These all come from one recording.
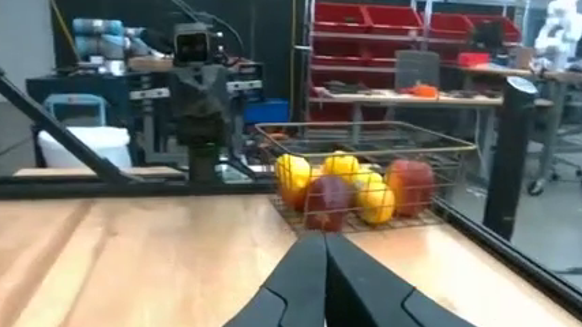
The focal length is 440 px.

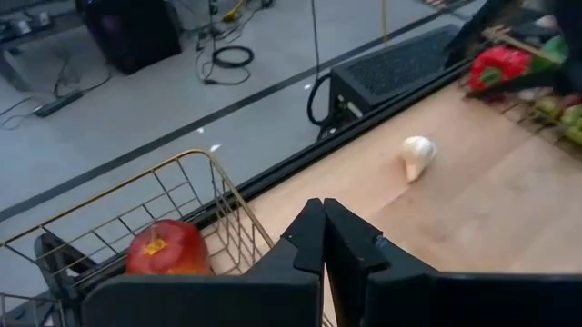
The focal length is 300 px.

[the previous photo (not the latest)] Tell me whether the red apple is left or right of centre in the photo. Right
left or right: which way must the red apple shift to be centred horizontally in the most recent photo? Right
